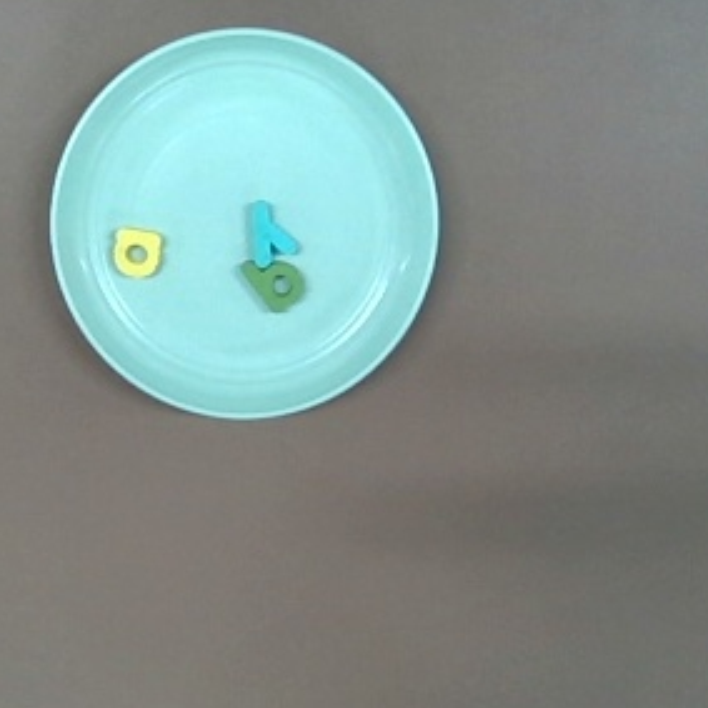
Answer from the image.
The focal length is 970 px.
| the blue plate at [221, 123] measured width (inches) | 7.8 |
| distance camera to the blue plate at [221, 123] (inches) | 19.7 |
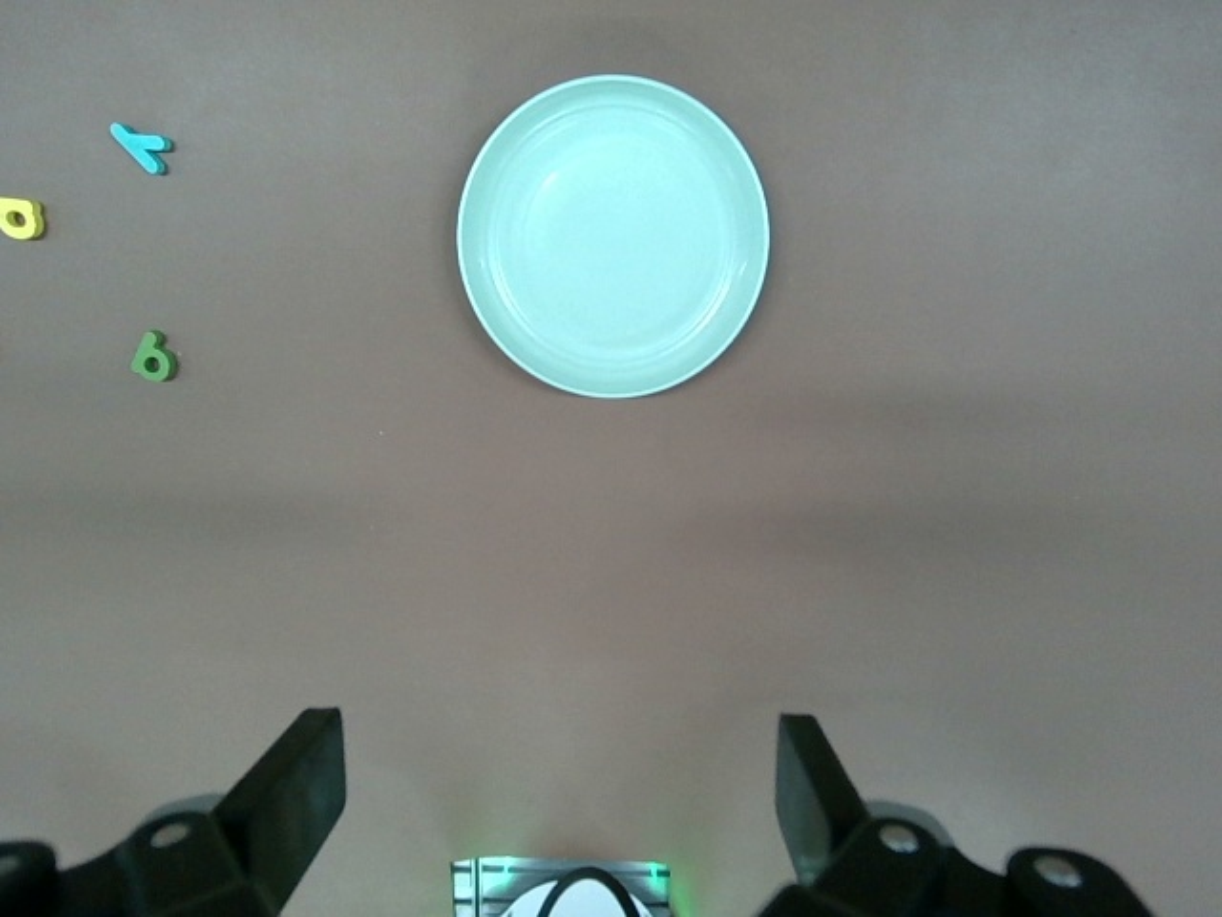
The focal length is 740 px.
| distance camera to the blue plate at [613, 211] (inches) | 19.0 |
